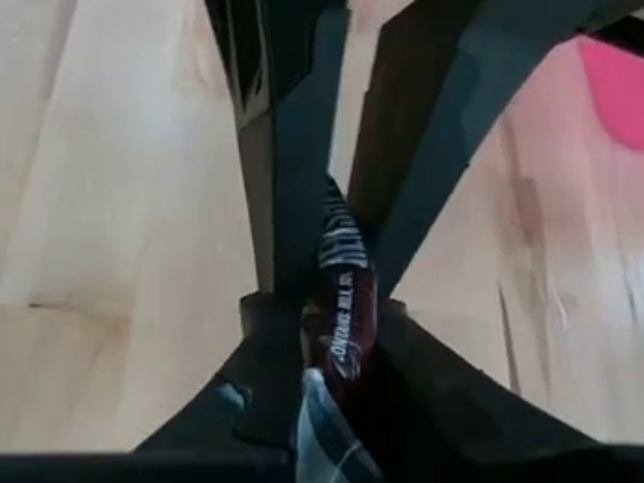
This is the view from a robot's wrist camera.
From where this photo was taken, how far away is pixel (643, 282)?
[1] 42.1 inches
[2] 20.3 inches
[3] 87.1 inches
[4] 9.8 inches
[4]
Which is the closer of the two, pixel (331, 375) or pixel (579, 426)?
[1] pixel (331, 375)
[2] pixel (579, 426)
[1]
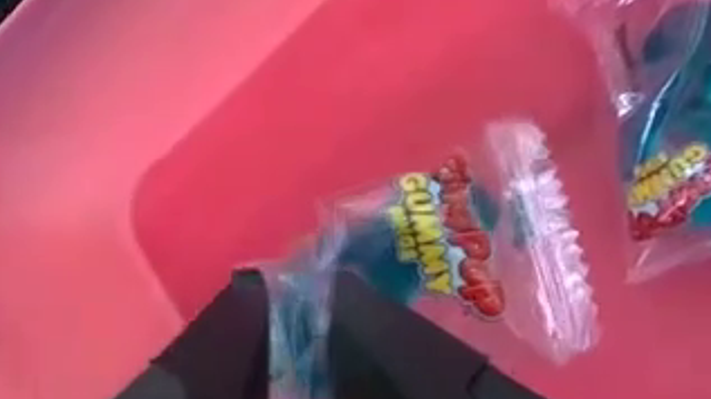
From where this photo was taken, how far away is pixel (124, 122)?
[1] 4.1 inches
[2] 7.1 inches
[2]
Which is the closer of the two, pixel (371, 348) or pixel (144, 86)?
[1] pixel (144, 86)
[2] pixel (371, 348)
[2]
